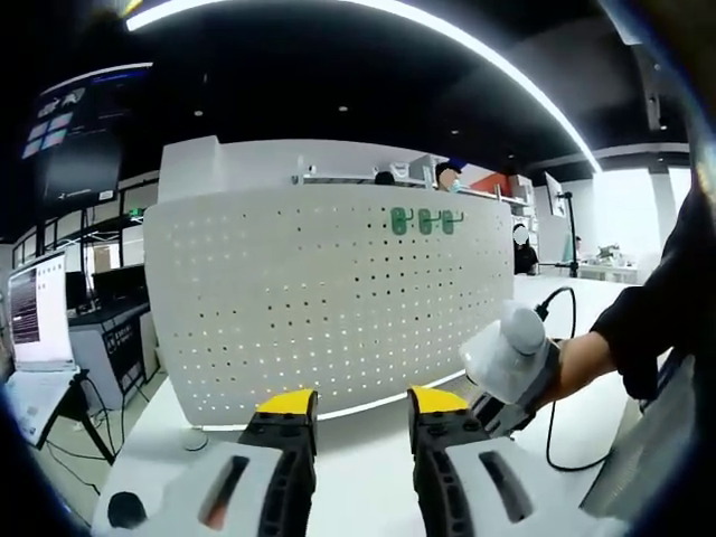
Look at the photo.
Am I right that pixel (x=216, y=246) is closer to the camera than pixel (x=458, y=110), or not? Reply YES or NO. YES
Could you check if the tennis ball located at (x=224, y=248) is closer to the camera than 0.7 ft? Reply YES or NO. There isn't a tennis ball in this view.
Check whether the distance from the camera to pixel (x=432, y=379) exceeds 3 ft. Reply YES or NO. NO
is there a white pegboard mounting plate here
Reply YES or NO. YES
